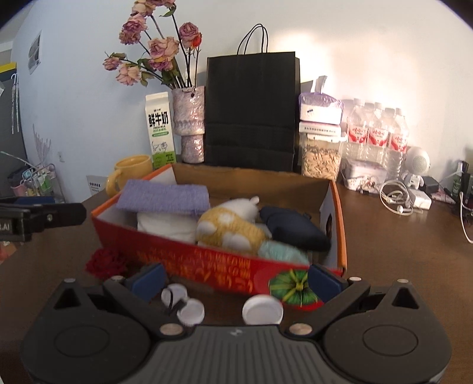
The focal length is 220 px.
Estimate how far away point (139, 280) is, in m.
0.09
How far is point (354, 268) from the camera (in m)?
0.27
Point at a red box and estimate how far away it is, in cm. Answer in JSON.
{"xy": [227, 271], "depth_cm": 21.8}
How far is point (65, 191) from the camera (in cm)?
138.6
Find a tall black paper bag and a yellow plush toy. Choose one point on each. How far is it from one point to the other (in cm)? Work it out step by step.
Tall black paper bag: pixel (252, 92), depth ~ 49.8 cm
Yellow plush toy: pixel (225, 227), depth ~ 26.7 cm
Difference across the image ~ 32.8 cm
Depth difference = 49.8 - 26.7 = 23.1 cm
Distance = sqrt(difference across the image**2 + depth difference**2) = sqrt(32.8**2 + 23.1**2) = 40.1 cm
